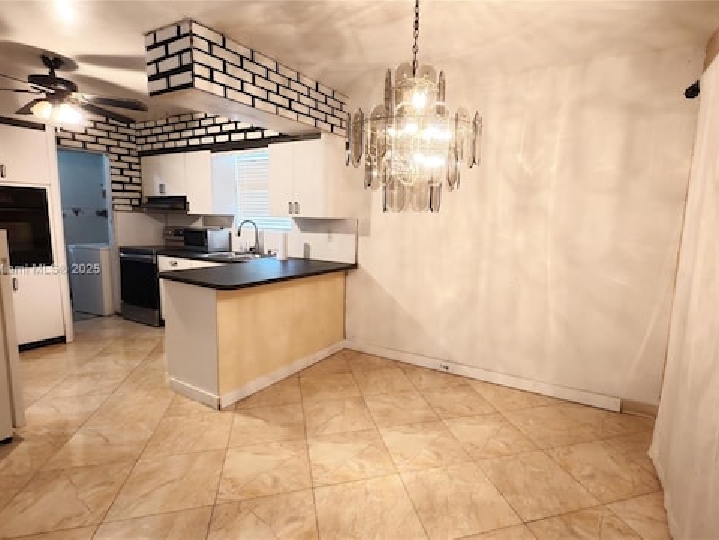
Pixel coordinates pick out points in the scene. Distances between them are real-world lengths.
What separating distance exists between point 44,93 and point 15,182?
984mm

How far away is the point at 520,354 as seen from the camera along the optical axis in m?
2.82

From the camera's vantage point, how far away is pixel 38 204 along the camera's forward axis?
3.79m

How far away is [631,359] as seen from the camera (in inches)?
95.5

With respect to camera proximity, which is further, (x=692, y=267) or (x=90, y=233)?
(x=90, y=233)

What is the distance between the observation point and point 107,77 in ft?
10.7

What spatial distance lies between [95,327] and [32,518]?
3.30 meters

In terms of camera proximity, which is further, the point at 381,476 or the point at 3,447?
the point at 3,447

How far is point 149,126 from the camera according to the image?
493 centimetres

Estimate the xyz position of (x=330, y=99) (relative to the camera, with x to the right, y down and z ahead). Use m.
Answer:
(-0.24, -1.52, 3.27)

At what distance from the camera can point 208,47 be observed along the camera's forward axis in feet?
7.36

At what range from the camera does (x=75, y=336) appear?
4200mm

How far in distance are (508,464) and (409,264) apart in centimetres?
179

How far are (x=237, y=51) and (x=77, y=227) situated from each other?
16.3 ft

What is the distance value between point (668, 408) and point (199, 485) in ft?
8.05

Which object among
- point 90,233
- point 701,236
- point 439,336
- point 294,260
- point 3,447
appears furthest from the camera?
point 90,233

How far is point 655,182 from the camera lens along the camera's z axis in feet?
7.37

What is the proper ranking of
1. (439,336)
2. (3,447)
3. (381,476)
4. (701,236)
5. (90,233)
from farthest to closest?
(90,233) > (439,336) > (3,447) > (381,476) > (701,236)

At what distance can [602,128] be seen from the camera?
2.37 meters

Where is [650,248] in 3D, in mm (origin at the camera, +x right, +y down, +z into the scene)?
(1991, -147, 2296)

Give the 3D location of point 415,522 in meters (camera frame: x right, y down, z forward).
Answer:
(0.26, 1.13, 1.60)

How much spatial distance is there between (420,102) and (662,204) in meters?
1.89

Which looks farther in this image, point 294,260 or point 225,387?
point 294,260
